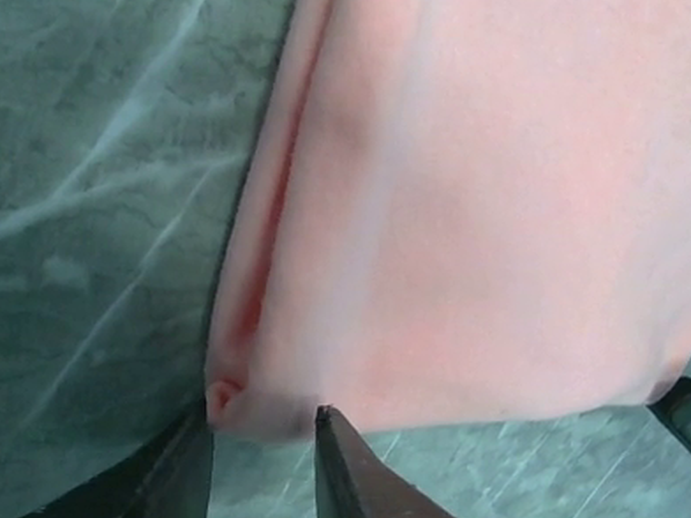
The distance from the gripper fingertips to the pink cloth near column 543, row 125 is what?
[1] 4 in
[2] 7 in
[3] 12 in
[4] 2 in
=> 1
